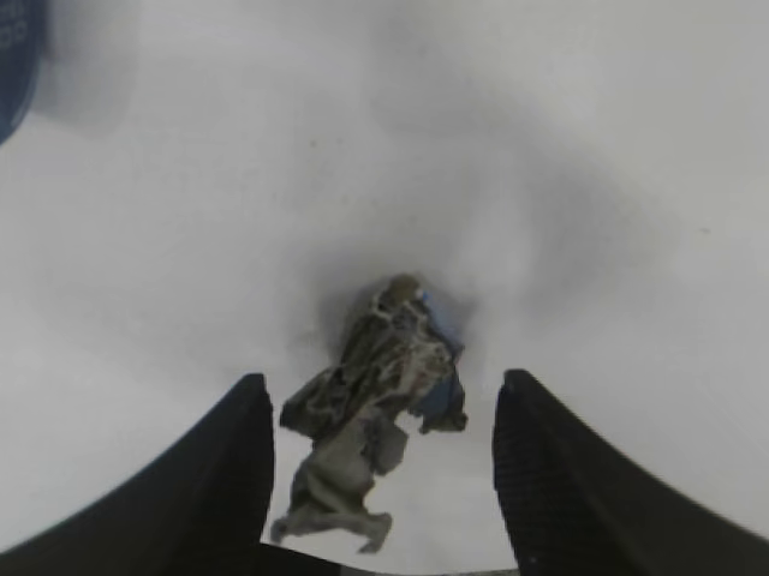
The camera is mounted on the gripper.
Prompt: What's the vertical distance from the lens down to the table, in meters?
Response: The camera is at 0.107 m.

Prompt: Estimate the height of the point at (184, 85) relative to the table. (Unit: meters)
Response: It's 0.000 m up.

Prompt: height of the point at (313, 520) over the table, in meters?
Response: It's 0.041 m up.

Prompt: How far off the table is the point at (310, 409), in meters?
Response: It's 0.021 m up.

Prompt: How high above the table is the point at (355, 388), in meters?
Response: Its height is 0.020 m.

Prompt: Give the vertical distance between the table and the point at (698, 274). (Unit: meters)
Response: Its height is 0.000 m.

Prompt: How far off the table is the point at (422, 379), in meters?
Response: It's 0.021 m up.

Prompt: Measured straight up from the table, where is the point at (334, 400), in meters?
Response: It's 0.020 m up.

